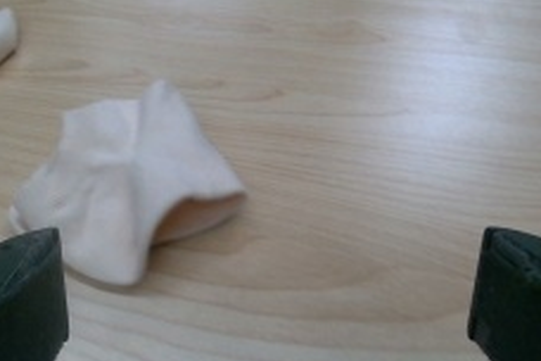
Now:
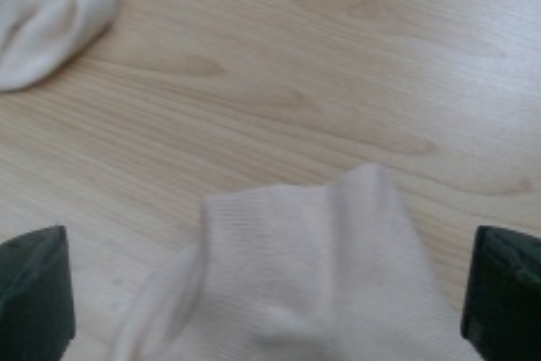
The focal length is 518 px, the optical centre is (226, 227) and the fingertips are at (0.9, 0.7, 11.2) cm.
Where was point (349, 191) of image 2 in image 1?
[147, 98]
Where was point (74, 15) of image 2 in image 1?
out of view
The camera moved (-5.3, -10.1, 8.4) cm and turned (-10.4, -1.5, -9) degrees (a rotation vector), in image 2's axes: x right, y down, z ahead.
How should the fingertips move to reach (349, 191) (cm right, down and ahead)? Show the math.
Match in image 1: (147, 98)
Lens distortion: small
With the camera's turn undone = (147, 98) rotated by (10.4, 1.5, 9) degrees = (186, -18)
Parallax in y = -18 - 191 = -209 px
Pixels from centre = -18 - 227 = -245 px
Depth = (focal length × move down - pixels from centre × move ahead) / parallax = (518 × (-10.1) - (-245) × 8.4) / (-209) = (-5231.8 - (-2058)) / (-209) = -3173.8 / (-209) = 15.2 cm
Right of the camera = (x - centre x) × depth / focal length = (349 - 226) × 15.2 / 518 = 3.6 cm
Down from the camera = (y - centre y) × depth / focal length = (191 - 227) × 15.2 / 518 = -1.1 cm
Offset = (right, down, depth) - fingertips = (3.6, -1.1, 15.2) - (0.9, 0.7, 11.2) = (2.7, -1.8, 4.0) cm
Between the fingers? no
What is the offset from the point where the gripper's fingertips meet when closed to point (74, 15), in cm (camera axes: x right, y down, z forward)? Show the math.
Match in image 1: out of view, so can't triangulate
Depth by eye ≈ 19.6 cm
Right of the camera = (x - centre x) × depth / focal length = (74 - 226) × 19.6 / 518 = -5.8 cm
Down from the camera = (y - centre y) × depth / focal length = (15 - 227) × 19.6 / 518 = -8.0 cm
Offset = (right, down, depth) - fingertips = (-5.8, -8.0, 19.6) - (0.9, 0.7, 11.2) = (-6.7, -8.7, 8.4) cm
Between the fingers? no
